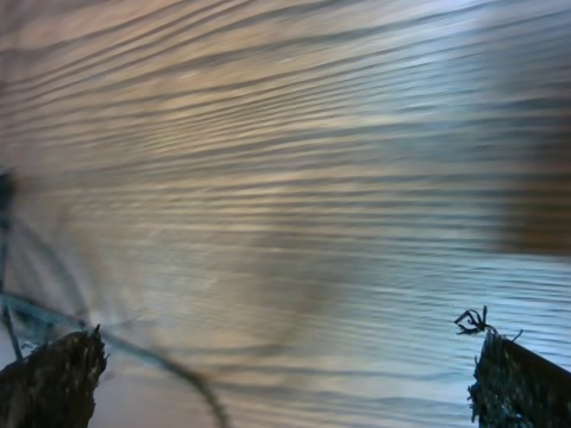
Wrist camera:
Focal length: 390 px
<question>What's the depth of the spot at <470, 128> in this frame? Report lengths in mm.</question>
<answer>108 mm from the camera.</answer>
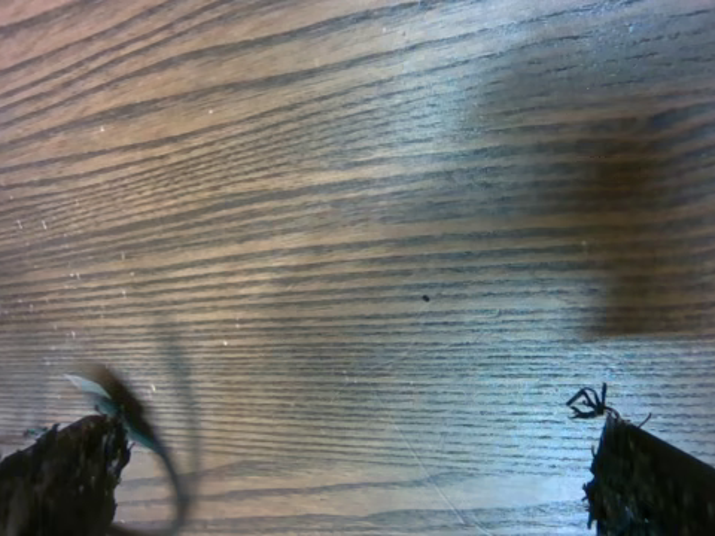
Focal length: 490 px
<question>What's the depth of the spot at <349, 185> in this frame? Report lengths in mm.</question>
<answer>126 mm from the camera.</answer>
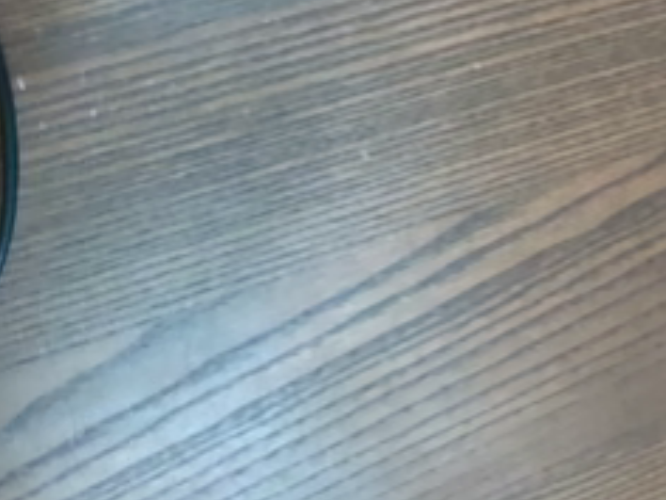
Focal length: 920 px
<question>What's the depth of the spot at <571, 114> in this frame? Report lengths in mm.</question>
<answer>288 mm from the camera.</answer>
